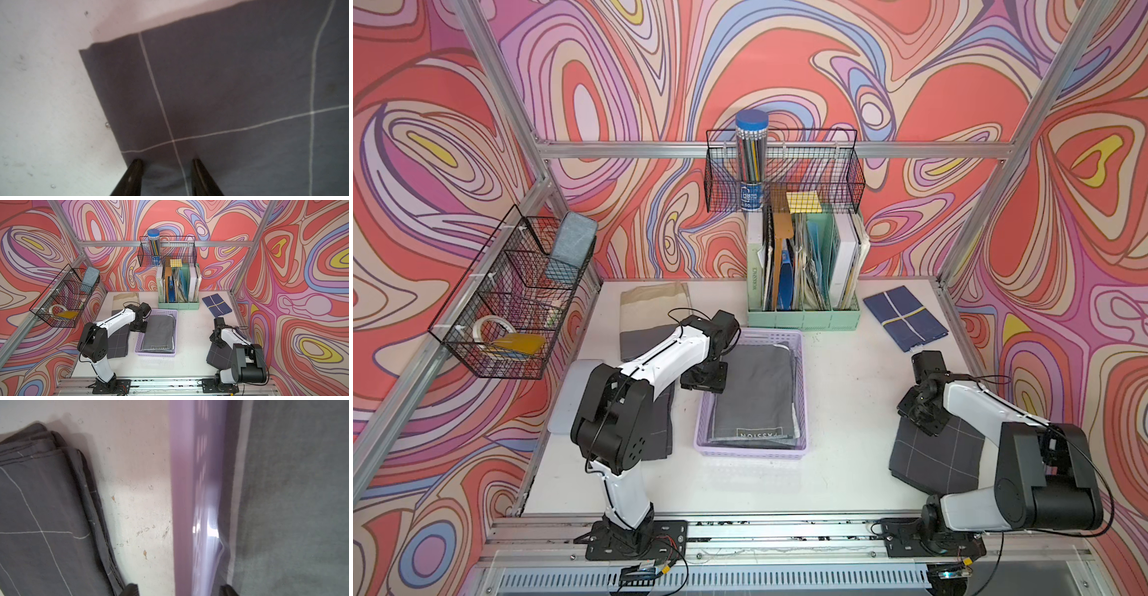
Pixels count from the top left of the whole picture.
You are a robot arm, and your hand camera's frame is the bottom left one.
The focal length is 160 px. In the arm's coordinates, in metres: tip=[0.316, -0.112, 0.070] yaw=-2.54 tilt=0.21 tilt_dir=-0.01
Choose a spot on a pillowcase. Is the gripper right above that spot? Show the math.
Pillowcase: pixel (320, 510)
Where the gripper would land: (188, 537)
Error right in the image ≈ 0.078 m
Error up in the image ≈ 0.046 m
Image right, in the arm's axes = (cos(yaw), sin(yaw)) = (cos(-2.54), sin(-2.54)) = (-0.824, -0.566)
Image up, in the arm's axes = (-sin(yaw), cos(yaw)) = (0.566, -0.824)
Move = error right × image right + error up × image up = 0.078 × (-0.824, -0.566) + 0.046 × (0.566, -0.824) = (-0.038, -0.082) m
New position = tip + move = (0.316, -0.112) + (-0.038, -0.082) = (0.278, -0.194) m
Distance to move = √((-0.038)² + (-0.082)²) = 0.090 m
Lined up (within 0.02 m)? 0.090 ≥ 0.02, so no
